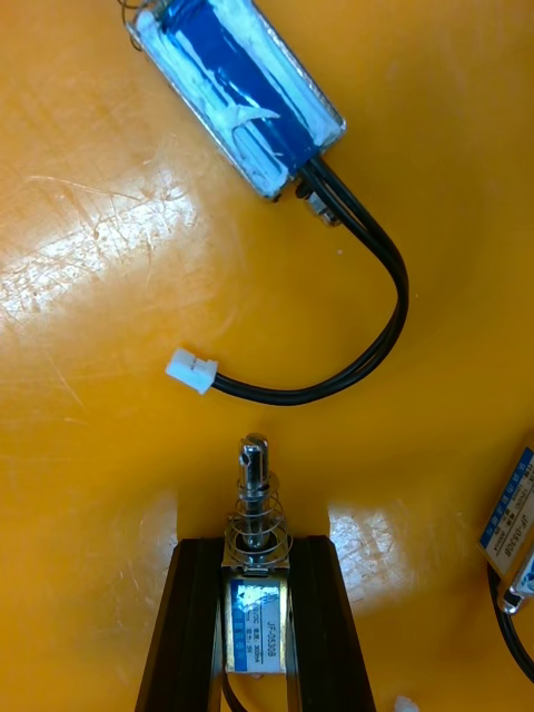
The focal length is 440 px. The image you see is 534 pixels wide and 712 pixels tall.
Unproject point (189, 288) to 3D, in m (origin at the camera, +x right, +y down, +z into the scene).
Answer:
(-0.012, -0.010, 0.081)

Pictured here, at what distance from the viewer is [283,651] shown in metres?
0.088

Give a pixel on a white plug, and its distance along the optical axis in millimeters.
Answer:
[191,372], 81 millimeters

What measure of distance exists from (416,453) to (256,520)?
36mm

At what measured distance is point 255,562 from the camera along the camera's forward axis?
0.284 feet

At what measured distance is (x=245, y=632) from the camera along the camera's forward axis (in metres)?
0.088

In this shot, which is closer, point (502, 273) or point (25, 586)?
point (502, 273)

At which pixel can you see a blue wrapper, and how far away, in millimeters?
(239, 89), 60 millimeters

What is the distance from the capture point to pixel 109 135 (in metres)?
0.073

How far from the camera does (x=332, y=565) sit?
0.087 m

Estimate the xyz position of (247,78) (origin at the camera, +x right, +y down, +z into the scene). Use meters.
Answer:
(-0.001, -0.036, 0.059)

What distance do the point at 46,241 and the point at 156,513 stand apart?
0.197 feet

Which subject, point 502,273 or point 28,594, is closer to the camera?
point 502,273

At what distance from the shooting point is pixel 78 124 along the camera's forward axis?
0.073 meters

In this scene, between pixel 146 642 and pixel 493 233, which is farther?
pixel 146 642

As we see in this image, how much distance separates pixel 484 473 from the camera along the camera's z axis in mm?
92

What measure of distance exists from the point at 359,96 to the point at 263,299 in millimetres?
38

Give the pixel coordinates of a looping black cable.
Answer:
[396,317]

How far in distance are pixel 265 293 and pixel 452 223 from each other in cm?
3.5

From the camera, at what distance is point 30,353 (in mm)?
85
